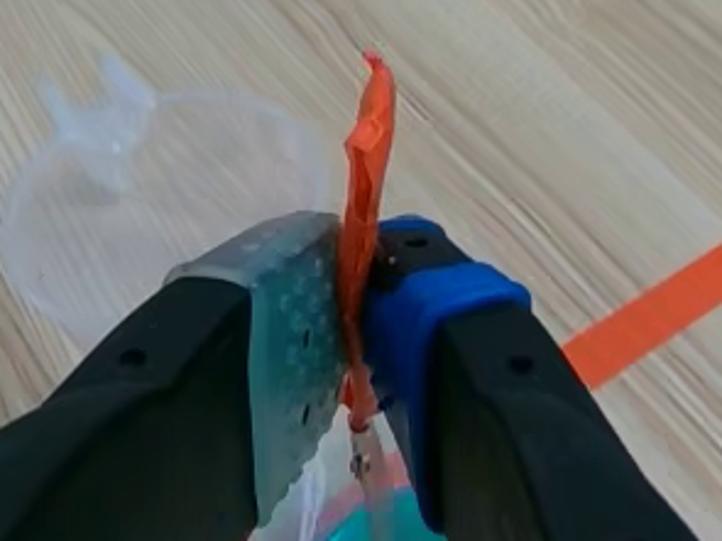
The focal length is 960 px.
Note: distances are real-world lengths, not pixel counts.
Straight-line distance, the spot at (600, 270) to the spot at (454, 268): 26.9 centimetres.
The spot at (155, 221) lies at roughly 39.3 centimetres from the camera.
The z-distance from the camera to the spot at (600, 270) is 36.6 centimetres.
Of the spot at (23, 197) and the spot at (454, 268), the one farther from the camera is the spot at (23, 197).
